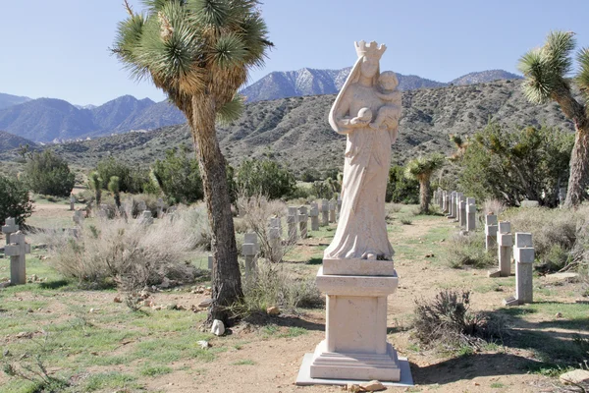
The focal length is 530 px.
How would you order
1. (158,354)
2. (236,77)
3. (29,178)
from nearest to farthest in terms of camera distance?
(158,354) → (236,77) → (29,178)

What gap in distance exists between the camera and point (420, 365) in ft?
18.8

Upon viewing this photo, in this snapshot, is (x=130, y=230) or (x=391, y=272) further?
(x=130, y=230)

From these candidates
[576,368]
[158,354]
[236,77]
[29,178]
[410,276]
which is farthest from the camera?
[29,178]

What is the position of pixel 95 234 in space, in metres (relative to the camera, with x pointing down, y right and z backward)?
(0.87, -4.57, -12.27)

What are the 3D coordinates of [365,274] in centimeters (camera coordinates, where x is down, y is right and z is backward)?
(77, 70, -527)

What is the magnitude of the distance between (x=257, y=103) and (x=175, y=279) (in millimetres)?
59237

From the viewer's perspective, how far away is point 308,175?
39938 mm

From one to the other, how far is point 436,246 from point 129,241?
8047 millimetres

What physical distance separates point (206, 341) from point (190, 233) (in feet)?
22.1

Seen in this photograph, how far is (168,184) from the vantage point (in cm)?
2661

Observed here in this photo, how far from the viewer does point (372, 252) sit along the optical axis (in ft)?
17.5

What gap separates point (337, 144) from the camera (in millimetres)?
52500

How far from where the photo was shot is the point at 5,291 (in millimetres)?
9781

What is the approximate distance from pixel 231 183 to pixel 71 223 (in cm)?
746

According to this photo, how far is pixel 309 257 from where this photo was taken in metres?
13.1

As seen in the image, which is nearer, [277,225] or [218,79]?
[218,79]

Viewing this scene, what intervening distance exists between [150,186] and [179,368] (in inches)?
922

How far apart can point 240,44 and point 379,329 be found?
4.11 meters

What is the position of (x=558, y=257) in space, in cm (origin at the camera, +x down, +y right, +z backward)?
(118, 505, -1023)

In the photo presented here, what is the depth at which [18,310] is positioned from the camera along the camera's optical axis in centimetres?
835

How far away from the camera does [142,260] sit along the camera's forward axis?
33.7ft

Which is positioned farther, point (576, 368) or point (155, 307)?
point (155, 307)
